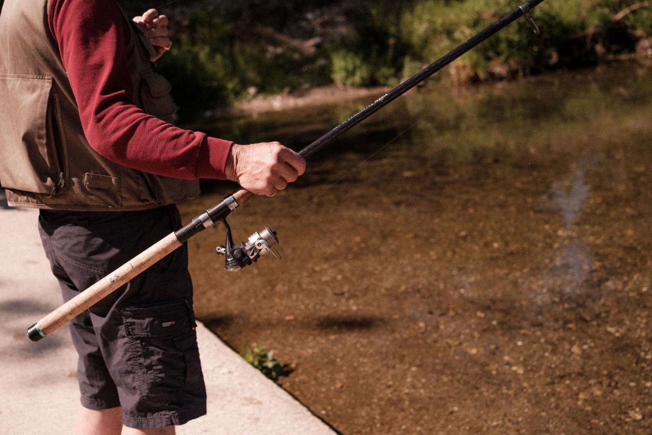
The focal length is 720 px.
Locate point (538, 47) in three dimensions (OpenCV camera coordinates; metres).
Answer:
(3.42, -2.73, 11.61)

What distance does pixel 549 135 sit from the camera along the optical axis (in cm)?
770

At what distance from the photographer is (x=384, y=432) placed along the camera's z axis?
297 cm

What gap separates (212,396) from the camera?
9.52 ft

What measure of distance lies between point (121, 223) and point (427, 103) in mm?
5161

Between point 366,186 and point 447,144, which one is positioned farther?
point 447,144

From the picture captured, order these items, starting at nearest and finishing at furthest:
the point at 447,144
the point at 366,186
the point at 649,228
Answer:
1. the point at 649,228
2. the point at 366,186
3. the point at 447,144

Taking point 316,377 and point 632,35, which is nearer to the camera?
point 316,377

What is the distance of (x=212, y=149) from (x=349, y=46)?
11.7 meters

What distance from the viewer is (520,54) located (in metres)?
11.3

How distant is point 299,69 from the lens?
13250 millimetres

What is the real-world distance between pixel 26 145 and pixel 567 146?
6.32 meters

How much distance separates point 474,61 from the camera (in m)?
11.0

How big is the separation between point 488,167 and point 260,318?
3.43 metres

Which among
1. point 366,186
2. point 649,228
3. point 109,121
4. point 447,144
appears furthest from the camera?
point 447,144

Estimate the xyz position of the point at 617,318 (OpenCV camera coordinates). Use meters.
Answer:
(1.49, 0.52, 3.69)

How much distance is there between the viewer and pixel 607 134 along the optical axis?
7.45 m

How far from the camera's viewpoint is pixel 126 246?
1.82 metres

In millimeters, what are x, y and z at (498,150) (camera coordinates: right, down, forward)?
(1764, -686, 7355)

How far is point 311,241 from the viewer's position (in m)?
5.21

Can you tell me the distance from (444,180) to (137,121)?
5.11 m

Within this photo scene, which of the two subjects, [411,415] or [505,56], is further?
[505,56]

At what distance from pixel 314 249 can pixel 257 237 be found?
10.6ft
